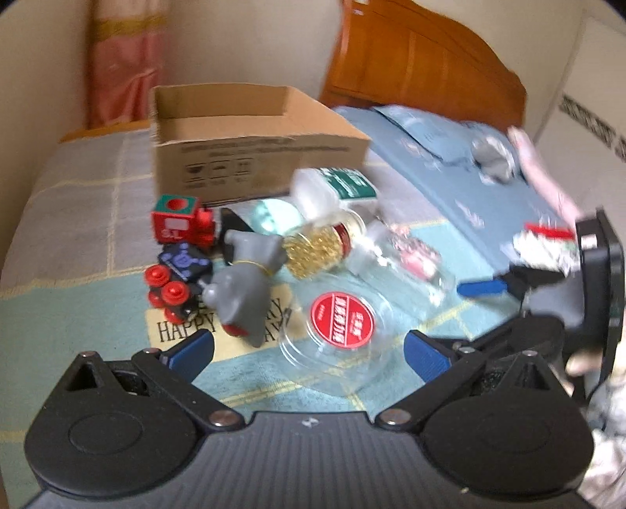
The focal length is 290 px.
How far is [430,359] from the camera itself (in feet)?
0.355

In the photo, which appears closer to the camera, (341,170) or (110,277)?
(110,277)

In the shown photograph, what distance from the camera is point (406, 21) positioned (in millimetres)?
935

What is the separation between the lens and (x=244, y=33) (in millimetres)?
867

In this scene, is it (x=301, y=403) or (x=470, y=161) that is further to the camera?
(x=470, y=161)

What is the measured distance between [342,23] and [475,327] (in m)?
1.214

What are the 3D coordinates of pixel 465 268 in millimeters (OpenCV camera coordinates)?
(192, 6, 324)

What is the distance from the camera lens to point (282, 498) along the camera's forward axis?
0.037 meters

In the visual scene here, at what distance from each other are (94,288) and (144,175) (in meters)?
0.174

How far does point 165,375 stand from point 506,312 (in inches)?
13.73

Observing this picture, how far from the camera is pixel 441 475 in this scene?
39 millimetres

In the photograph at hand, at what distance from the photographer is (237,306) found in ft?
0.501

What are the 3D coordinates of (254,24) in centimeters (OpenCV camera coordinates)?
(-21.9, -94.8, 85.2)

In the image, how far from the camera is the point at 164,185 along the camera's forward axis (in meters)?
0.241

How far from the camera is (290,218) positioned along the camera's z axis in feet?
0.903

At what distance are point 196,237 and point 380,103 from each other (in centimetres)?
121.6

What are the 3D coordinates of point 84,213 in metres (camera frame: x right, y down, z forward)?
(-0.242, -0.054, 0.241)

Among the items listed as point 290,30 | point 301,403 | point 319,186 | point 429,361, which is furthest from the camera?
point 290,30

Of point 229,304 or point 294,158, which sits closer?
point 229,304

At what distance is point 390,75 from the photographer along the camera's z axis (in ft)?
3.485

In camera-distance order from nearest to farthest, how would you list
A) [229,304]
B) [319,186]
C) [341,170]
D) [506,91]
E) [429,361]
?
[429,361] < [229,304] < [319,186] < [341,170] < [506,91]

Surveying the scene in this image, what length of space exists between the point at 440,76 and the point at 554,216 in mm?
890

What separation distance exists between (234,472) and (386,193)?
0.413m
